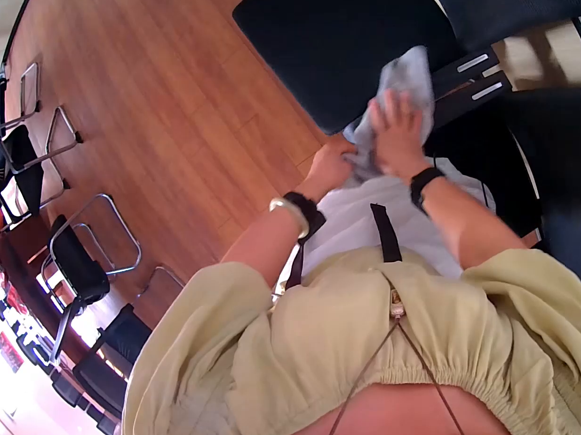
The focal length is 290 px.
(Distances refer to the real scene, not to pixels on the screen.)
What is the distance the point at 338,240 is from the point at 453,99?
0.35m

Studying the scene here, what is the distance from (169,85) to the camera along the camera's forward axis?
1.30m

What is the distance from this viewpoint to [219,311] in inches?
9.48

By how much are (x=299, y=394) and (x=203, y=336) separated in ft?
0.28

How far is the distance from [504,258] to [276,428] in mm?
246

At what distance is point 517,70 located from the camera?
52.2 centimetres

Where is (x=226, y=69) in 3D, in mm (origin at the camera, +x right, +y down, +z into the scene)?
(-323, -672, 1191)

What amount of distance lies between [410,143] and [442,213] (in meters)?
0.18

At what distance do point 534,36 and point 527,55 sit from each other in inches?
3.48

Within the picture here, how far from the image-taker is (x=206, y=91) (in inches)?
49.23

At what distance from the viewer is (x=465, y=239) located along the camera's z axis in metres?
0.31

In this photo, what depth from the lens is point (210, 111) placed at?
4.179ft

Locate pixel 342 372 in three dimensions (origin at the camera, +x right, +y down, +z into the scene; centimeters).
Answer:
(3.1, 10.3, 17.1)

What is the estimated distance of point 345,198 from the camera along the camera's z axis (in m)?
0.70

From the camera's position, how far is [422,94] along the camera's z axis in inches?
18.02

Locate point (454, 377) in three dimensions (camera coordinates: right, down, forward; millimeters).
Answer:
(104, 108, 148)

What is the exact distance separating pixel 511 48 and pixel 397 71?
377 millimetres

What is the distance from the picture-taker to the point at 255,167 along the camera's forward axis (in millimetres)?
1284
